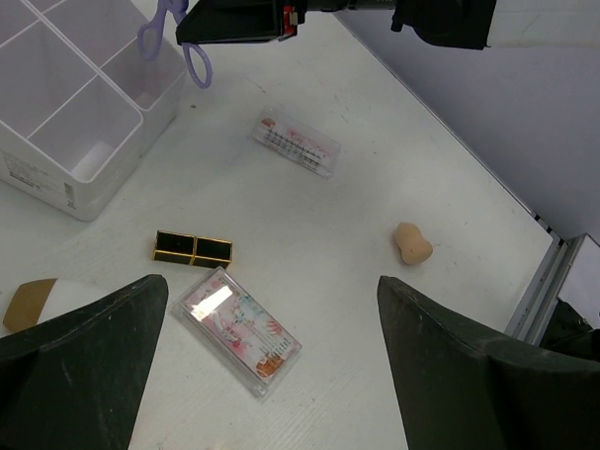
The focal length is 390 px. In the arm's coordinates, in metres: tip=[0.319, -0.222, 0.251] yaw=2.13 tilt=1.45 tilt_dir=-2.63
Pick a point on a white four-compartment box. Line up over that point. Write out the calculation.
White four-compartment box: pixel (72, 106)
Where the gripper would land: (178, 391)
Gap right in the picture ≈ -0.133 m
Gap up in the picture ≈ 0.202 m
Picture right, in the arm's axes = (cos(yaw), sin(yaw)) = (cos(2.13), sin(2.13)) = (-0.531, 0.848)
Picture up, in the arm's axes = (-sin(yaw), cos(yaw)) = (-0.848, -0.531)
Move = gap right × picture right + gap up × picture up = -0.133 × (-0.531, 0.848) + 0.202 × (-0.848, -0.531) = (-0.101, -0.220) m
New position = tip + move = (0.319, -0.222) + (-0.101, -0.220) = (0.218, -0.442) m
Length of the move = √((-0.101)² + (-0.220)²) = 0.242 m
Lined up already (within 0.02 m)? 0.242 ≥ 0.02, so no
